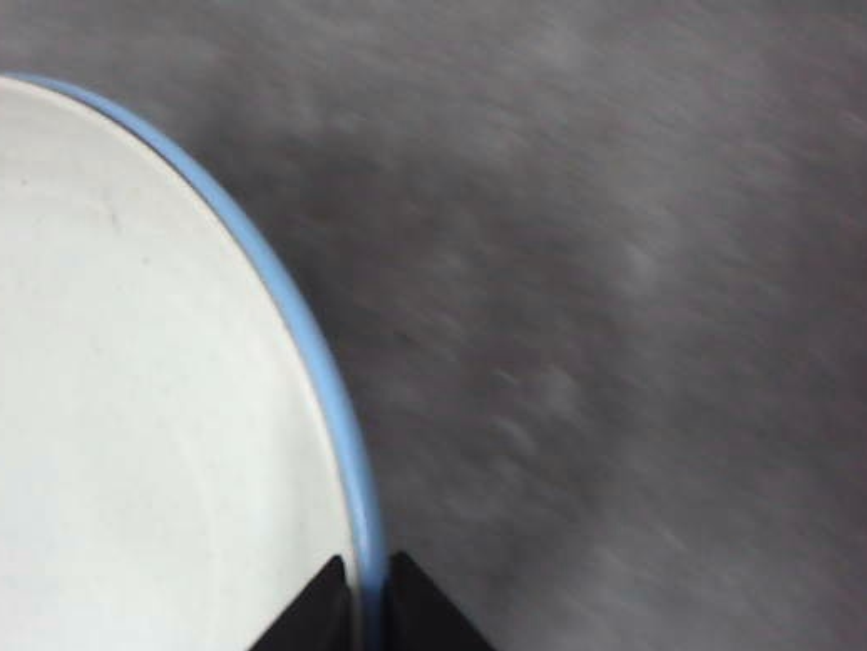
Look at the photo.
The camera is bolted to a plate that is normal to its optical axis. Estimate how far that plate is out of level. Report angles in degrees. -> 21
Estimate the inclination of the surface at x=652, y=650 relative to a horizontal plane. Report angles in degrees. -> 0
